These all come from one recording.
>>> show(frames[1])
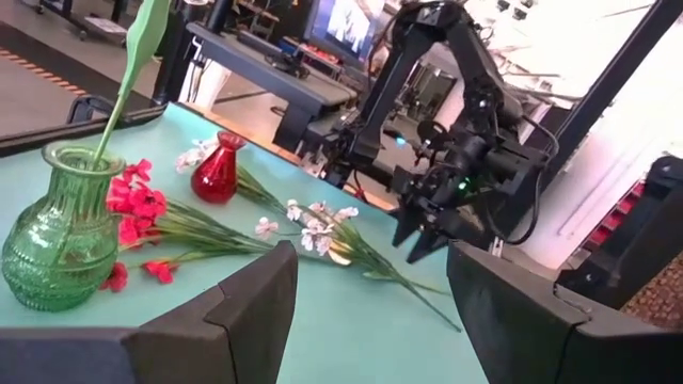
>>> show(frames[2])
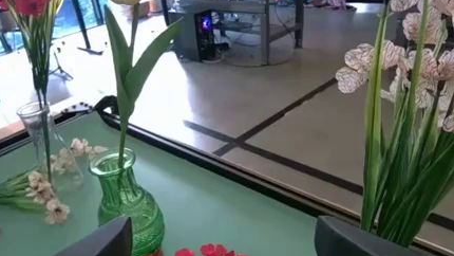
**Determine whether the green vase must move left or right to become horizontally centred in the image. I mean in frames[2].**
Right

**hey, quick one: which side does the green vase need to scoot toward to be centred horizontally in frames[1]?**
Right

